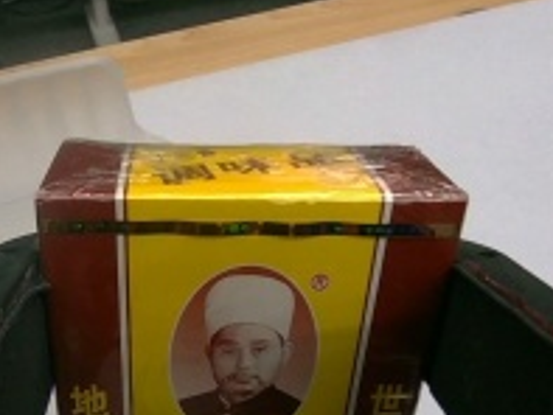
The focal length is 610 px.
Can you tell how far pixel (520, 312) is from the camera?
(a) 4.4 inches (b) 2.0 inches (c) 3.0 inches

c

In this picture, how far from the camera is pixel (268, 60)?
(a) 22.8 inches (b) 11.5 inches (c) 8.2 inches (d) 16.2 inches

d

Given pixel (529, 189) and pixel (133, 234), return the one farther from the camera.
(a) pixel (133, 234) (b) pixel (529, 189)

b

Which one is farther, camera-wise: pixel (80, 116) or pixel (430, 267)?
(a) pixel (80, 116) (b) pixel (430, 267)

a

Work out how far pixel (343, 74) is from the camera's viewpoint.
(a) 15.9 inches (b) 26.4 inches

a

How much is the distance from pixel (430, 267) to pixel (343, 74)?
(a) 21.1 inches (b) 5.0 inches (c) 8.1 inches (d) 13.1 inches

d

